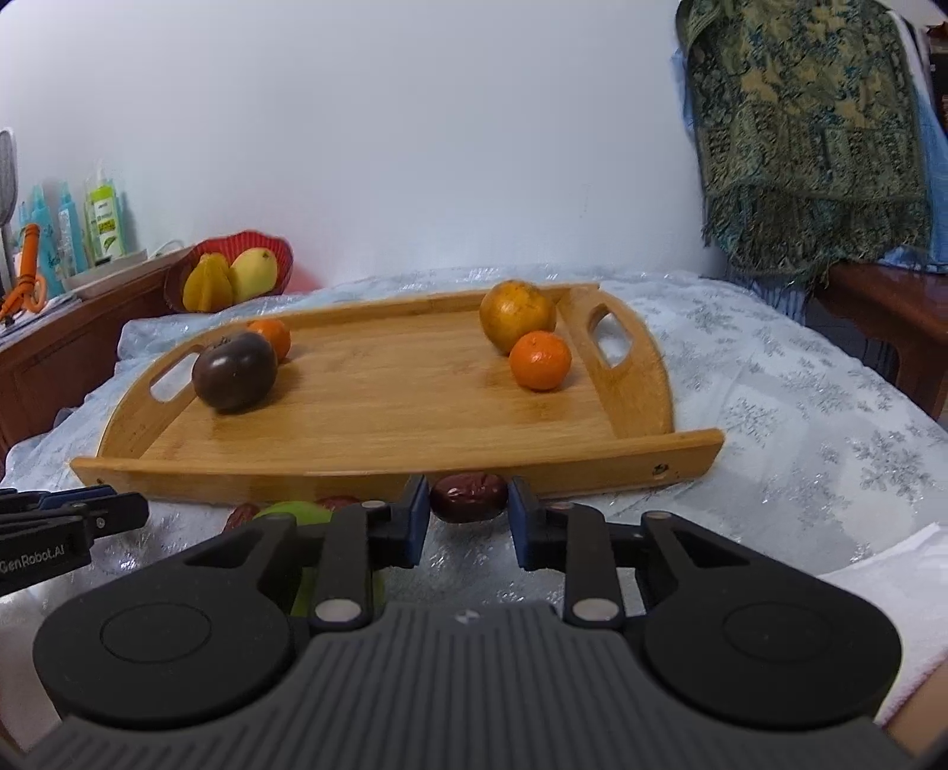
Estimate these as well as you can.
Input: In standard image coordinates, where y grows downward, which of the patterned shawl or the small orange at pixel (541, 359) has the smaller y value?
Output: the patterned shawl
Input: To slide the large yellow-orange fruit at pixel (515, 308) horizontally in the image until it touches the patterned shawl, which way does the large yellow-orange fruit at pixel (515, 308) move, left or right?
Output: right
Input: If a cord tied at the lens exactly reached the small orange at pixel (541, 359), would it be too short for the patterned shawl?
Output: yes
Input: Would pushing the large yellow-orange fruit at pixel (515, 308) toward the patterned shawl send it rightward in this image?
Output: yes
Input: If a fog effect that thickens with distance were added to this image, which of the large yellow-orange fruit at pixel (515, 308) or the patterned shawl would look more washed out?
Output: the patterned shawl
